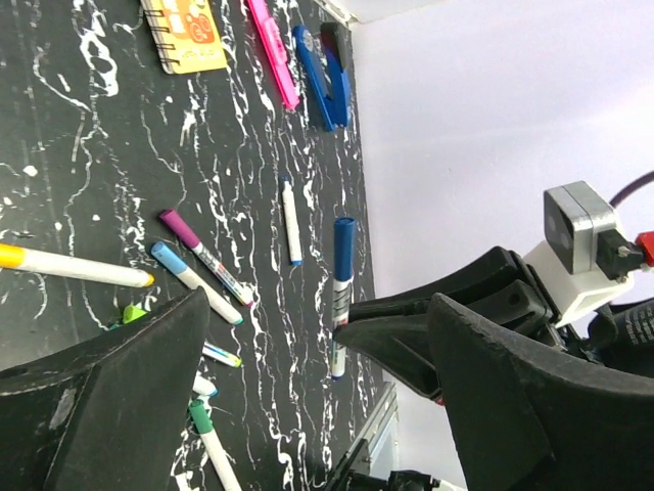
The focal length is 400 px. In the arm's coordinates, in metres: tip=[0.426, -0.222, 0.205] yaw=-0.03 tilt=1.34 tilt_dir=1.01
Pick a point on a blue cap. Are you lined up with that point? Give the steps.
Blue cap: at (161, 253)
Where the gripper would land if it went straight down: (18, 296)
Error right in the image: about 0.095 m
Error up in the image: about 0.035 m
Image right, in the arm's axes = (cos(yaw), sin(yaw)) = (cos(-0.03), sin(-0.03)) = (1.000, -0.030)
Image up, in the arm's axes = (-sin(yaw), cos(yaw)) = (0.030, 1.000)
Move = error right * image right + error up * image up = 0.095 * (1.000, -0.030) + 0.035 * (0.030, 1.000) = (0.096, 0.032) m
Goal = tip + move = (0.426, -0.222) + (0.096, 0.032) = (0.522, -0.190) m
Distance to move = sqrt(0.096^2 + 0.032^2) = 0.101 m
Lined up (within 0.02 m)? 0.101 >= 0.02, so no
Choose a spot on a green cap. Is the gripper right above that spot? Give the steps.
Green cap: at (198, 413)
Where the gripper would land if it went straight down: (18, 296)
Error right in the image: about 0.147 m
Error up in the image: about -0.099 m
Image right, in the arm's axes = (cos(yaw), sin(yaw)) = (cos(-0.03), sin(-0.03)) = (1.000, -0.030)
Image up, in the arm's axes = (-sin(yaw), cos(yaw)) = (0.030, 1.000)
Move = error right * image right + error up * image up = 0.147 * (1.000, -0.030) + (-0.099) * (0.030, 1.000) = (0.144, -0.103) m
Goal = tip + move = (0.426, -0.222) + (0.144, -0.103) = (0.570, -0.325) m
Distance to move = sqrt(0.144^2 + (-0.103)^2) = 0.177 m
Lined up (within 0.02 m)? 0.177 >= 0.02, so no
